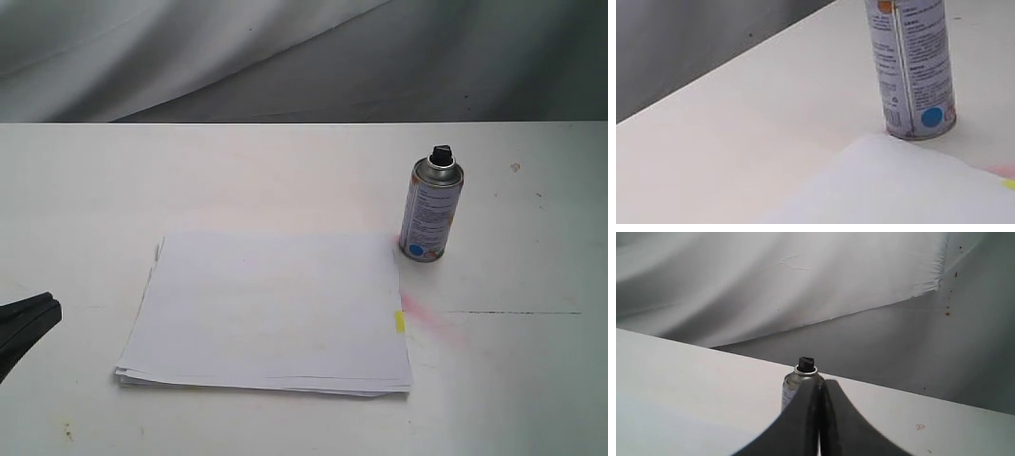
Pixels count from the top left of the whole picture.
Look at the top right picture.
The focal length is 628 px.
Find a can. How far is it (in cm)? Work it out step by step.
Pixel: (910, 58)
Endpoints: (872, 44), (947, 35)
Apparent size = √((947 − 872)² + (44 − 35)²) = 76 px
Actual size ≈ 5.8 cm
Distance from the camera = focal length × actual size / apparent size = 628 × 5.8 / 76 = 47.9 cm
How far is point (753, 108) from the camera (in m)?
0.661
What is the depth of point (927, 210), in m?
0.451
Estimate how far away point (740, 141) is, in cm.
61.0
